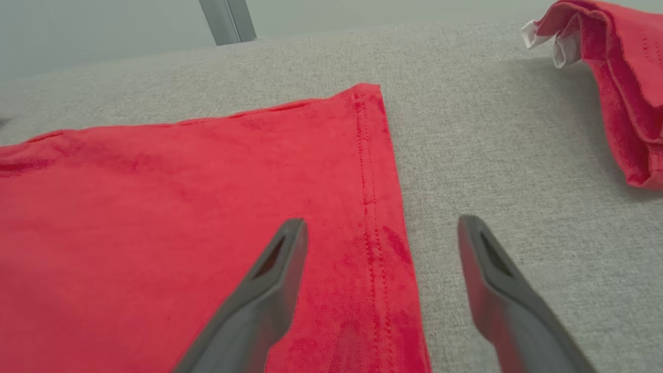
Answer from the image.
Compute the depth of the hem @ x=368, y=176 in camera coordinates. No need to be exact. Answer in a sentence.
The camera is 185 mm from the hem @ x=368, y=176.
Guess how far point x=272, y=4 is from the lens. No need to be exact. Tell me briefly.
Maybe 649 mm.
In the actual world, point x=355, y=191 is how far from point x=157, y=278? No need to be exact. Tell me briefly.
Looks like 93 mm.
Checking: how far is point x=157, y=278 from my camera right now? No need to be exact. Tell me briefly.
164 mm or so.
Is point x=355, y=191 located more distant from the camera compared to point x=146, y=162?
no
